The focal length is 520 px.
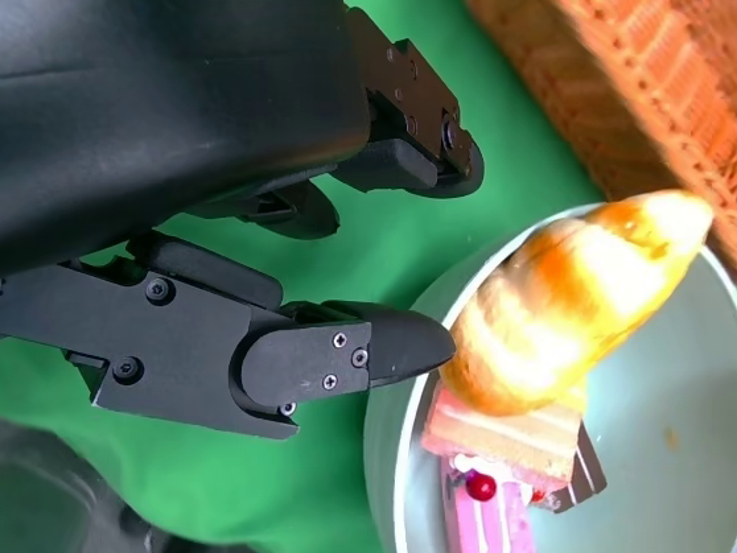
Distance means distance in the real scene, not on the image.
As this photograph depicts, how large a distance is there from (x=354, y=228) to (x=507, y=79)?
13.1 cm

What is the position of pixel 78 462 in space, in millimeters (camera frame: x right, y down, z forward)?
(-210, 135, 373)

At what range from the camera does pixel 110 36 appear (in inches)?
2.57

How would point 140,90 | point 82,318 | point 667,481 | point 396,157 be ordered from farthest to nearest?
point 667,481, point 396,157, point 82,318, point 140,90

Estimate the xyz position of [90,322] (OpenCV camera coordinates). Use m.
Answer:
(-0.049, 0.008, 0.092)

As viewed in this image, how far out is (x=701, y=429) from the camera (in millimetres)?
255

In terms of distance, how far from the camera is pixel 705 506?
0.25 metres

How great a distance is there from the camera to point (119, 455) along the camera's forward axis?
221mm

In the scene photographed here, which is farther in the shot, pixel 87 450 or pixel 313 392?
pixel 87 450

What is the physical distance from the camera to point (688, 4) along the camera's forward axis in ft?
1.10

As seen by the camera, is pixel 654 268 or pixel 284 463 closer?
pixel 654 268

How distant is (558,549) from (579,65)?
0.25 meters

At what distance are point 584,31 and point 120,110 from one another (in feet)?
0.68

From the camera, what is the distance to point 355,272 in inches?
10.36

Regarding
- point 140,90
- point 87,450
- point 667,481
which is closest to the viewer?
point 140,90

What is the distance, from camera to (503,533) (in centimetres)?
22.8

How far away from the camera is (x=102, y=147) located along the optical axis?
0.07 metres

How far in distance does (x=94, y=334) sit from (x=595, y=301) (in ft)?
0.45

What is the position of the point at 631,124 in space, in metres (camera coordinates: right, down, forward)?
(0.130, -0.075, 0.252)

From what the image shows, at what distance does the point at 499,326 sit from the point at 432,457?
108 mm

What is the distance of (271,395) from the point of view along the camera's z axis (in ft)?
0.38

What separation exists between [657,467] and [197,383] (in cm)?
26.0

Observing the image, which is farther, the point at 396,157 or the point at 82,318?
the point at 396,157
